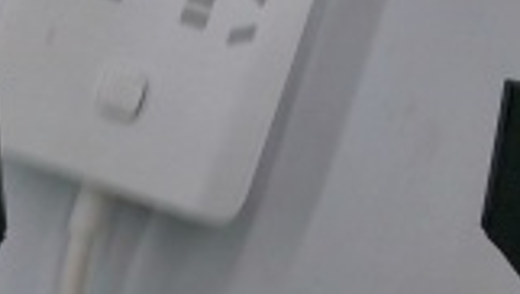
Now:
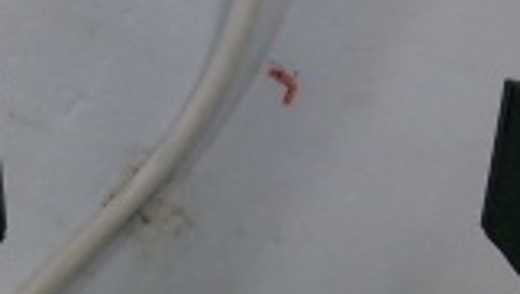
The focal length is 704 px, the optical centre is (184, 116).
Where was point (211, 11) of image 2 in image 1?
out of view
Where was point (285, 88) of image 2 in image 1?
out of view
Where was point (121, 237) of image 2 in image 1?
out of view
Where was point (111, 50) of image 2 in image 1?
out of view
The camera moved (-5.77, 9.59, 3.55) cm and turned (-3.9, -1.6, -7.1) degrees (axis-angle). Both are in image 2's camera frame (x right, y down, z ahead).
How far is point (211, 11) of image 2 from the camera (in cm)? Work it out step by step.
In image 1: out of view, so can't triangulate
Depth by eye ≈ 20.2 cm
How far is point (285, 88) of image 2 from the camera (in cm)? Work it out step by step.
In image 1: out of view, so can't triangulate
Depth by eye ≈ 20.2 cm
